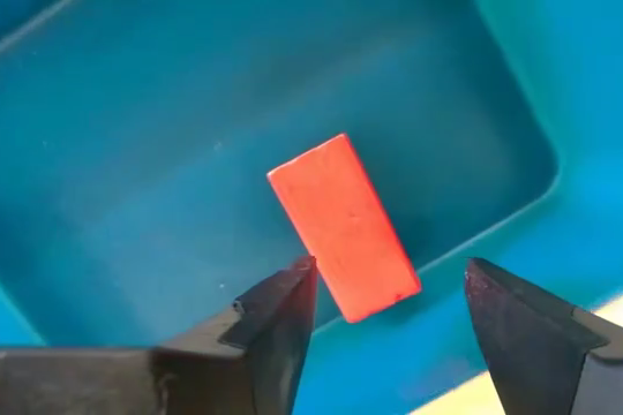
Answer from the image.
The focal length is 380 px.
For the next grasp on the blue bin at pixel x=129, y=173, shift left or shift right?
Left
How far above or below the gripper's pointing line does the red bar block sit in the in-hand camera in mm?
7 millimeters up
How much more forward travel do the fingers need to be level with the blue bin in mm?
53 millimeters
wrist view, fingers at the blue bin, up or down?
Up
